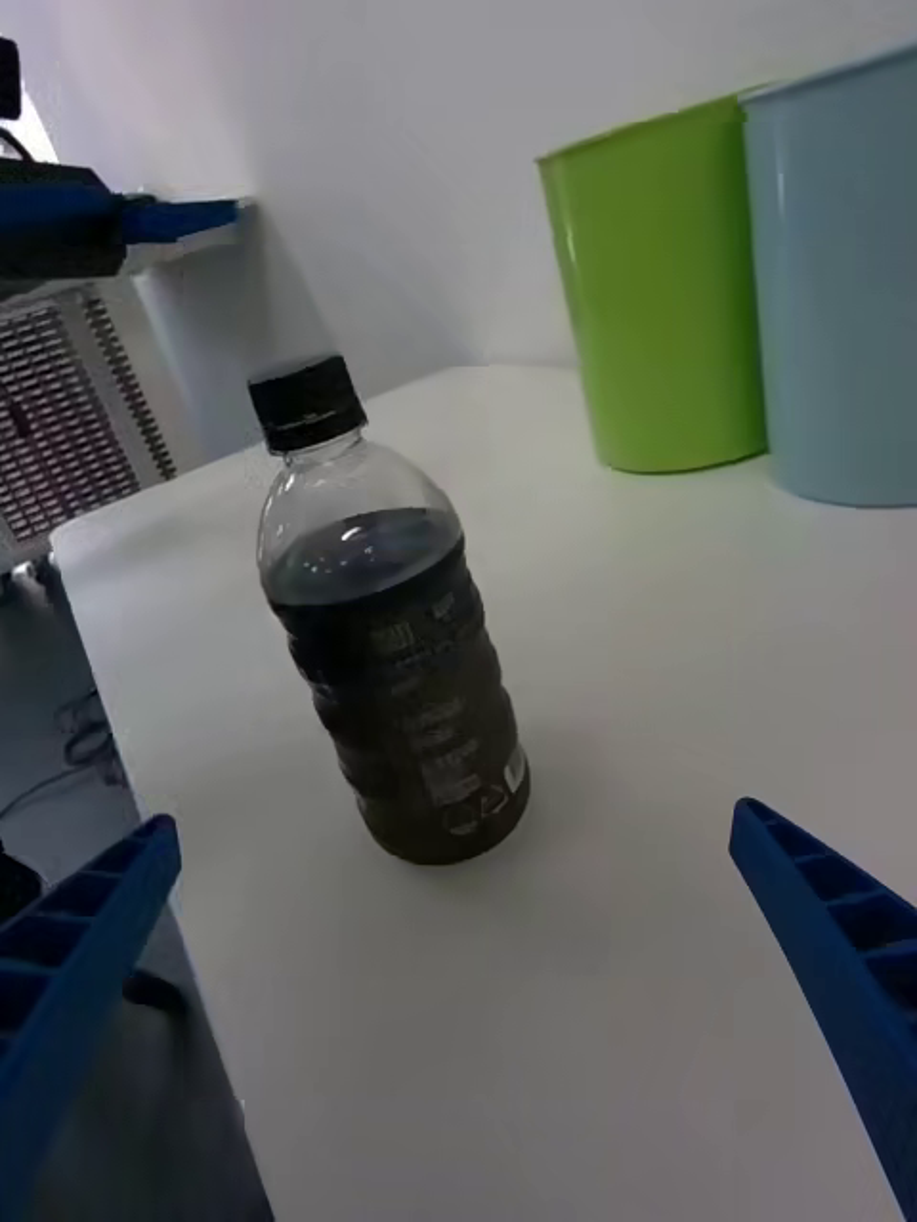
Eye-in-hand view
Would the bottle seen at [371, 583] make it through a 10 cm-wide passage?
yes
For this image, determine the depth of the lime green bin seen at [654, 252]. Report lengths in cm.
46.9 cm.
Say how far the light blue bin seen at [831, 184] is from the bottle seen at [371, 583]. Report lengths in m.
Straight line: 0.318 m.
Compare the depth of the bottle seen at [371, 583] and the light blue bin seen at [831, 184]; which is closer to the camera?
That's the bottle.
